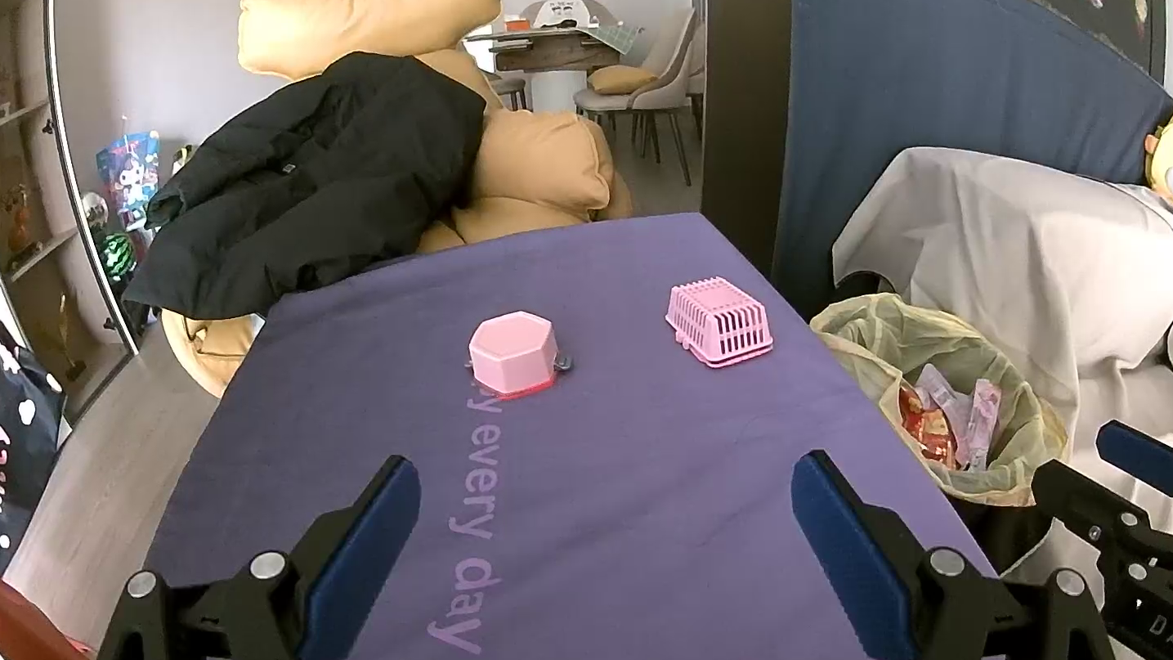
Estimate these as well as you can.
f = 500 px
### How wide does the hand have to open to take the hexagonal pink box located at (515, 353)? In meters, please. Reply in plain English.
The estimated width of the hexagonal pink box located at (515, 353) is 0.064m.

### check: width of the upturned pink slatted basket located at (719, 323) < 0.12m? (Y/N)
Y

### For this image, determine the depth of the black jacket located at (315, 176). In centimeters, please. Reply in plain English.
The camera is separated from the black jacket located at (315, 176) by 64.1cm.

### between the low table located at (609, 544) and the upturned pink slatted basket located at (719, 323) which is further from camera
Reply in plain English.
Given the low table located at (609, 544) and the upturned pink slatted basket located at (719, 323), the farther one from the lens is the upturned pink slatted basket.

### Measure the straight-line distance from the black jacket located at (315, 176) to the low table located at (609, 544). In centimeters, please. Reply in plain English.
Going straight from the black jacket located at (315, 176) to the low table located at (609, 544) covers 68.0cm.

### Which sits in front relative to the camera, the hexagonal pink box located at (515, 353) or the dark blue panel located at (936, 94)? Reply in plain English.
Between the hexagonal pink box located at (515, 353) and the dark blue panel located at (936, 94), the one that comes first in depth is the hexagonal pink box.

